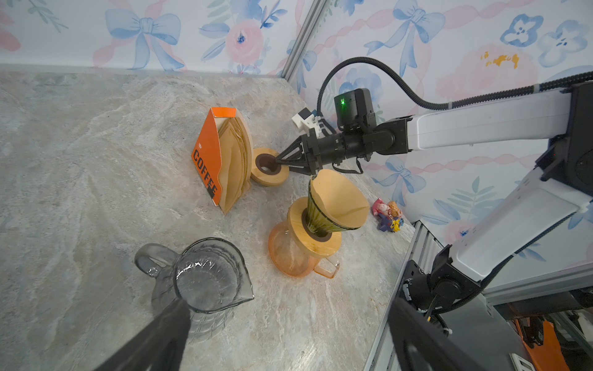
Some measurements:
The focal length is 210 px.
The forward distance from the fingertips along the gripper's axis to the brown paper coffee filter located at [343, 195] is twenty-three centimetres.
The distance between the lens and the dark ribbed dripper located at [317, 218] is twenty-nine centimetres.
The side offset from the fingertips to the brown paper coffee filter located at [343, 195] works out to nine centimetres right.
